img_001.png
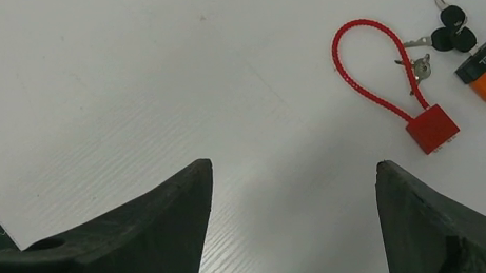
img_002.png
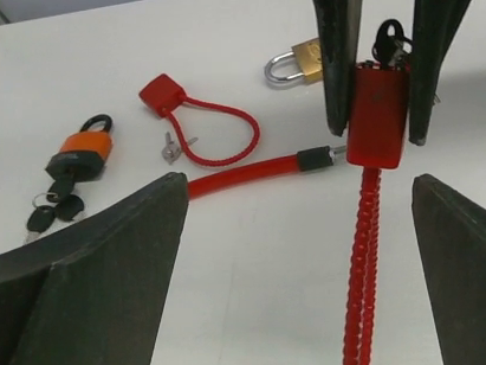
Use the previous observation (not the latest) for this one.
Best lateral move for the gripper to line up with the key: right.
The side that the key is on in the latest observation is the left.
